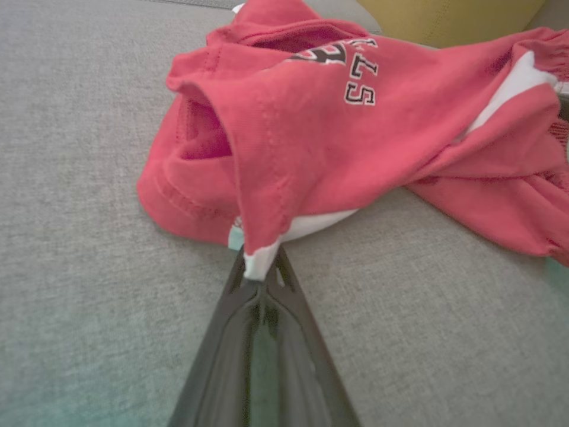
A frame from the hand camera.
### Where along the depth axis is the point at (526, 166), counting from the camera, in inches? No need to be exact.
6 in

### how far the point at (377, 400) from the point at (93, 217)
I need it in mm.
112 mm

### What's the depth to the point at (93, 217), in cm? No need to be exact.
9 cm

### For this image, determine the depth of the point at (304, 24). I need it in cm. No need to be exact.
15 cm

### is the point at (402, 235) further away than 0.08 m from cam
yes

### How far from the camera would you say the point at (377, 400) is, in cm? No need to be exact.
9 cm

